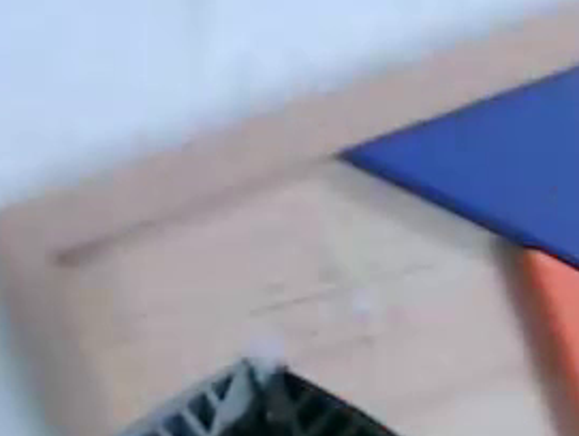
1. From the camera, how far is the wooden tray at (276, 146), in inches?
Approximately 6.6 inches.
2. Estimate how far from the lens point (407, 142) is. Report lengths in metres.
Roughly 0.164 metres.
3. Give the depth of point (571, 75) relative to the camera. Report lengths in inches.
Around 6.5 inches.
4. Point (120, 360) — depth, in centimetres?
The camera is 16.6 centimetres from point (120, 360).
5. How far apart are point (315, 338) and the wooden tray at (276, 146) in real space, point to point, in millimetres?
approx 34 millimetres
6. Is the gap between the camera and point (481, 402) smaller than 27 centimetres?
Yes.
